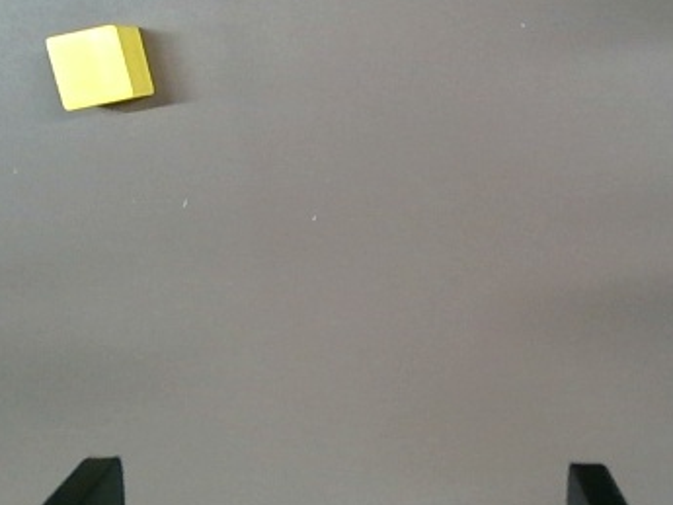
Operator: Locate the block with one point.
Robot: (94, 65)
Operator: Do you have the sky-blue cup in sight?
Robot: no
